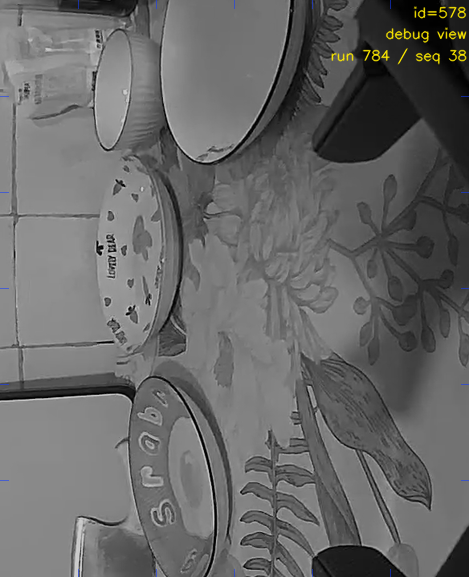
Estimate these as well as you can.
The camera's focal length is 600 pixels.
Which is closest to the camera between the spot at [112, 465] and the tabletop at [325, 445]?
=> Weighing the spot at [112, 465] against the tabletop at [325, 445] for camera distance, the nearer is the tabletop at [325, 445].
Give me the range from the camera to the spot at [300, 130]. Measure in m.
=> The spot at [300, 130] has a depth from the camera of 0.380 metres.
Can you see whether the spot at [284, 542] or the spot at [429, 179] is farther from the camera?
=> Comparing the spot at [429, 179] and the spot at [284, 542], the more distant object is the spot at [284, 542].
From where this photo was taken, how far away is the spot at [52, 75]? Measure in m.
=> From the viewpoint of this photo, the spot at [52, 75] is 0.617 metres away.
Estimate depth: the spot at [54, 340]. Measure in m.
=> The distance from the camera to the spot at [54, 340] is 0.668 metres.
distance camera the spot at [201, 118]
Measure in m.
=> The distance from the camera to the spot at [201, 118] is 0.460 metres.
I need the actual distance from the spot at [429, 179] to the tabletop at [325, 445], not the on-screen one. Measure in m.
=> A straight line from the spot at [429, 179] to the tabletop at [325, 445] would be 0.174 metres long.
